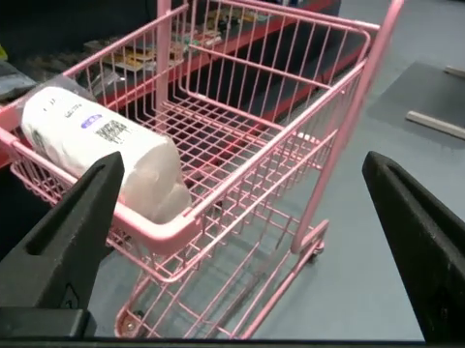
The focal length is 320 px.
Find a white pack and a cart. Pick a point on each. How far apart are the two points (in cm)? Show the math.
White pack: at (97, 144), depth ≈ 28.8 cm
Cart: at (162, 58), depth ≈ 64.2 cm
Gap across the image ≈ 21.2 cm
Depth gap = 64.2 - 28.8 = 35.4 cm
Straight-line distance = sqrt(gap across the image^2 + depth gap^2) = sqrt(21.2^2 + 35.4^2) = 41.3 cm
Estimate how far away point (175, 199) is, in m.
0.321
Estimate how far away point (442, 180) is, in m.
1.322
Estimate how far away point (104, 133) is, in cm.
29.4
